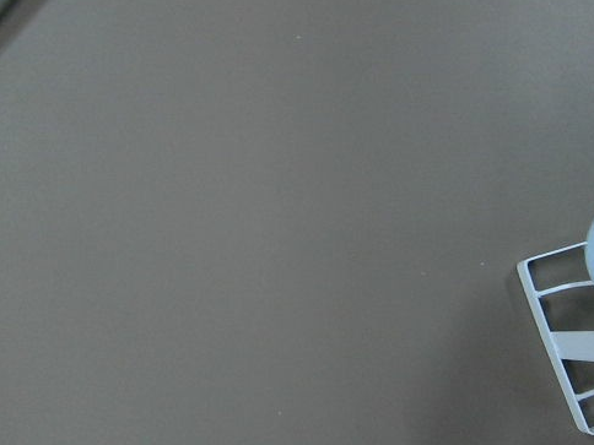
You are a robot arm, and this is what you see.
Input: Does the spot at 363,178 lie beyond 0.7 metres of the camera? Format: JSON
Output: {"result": false}
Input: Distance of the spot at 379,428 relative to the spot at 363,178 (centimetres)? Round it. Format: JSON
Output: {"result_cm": 19}
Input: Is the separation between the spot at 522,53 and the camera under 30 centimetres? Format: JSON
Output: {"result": false}
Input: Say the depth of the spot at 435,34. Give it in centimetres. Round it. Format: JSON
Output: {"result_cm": 47}
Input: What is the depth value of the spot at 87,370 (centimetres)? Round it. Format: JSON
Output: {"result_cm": 41}
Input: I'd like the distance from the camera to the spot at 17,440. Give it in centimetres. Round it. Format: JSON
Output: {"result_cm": 40}
